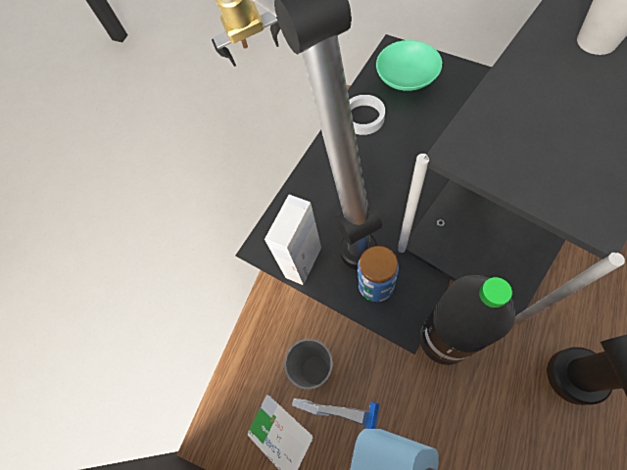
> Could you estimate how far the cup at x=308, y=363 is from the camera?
about 0.74 meters
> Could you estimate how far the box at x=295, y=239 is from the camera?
about 0.65 meters
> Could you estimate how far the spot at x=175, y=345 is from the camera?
about 1.66 meters
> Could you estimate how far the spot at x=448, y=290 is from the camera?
about 0.53 meters
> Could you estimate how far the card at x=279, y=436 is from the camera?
about 0.47 meters
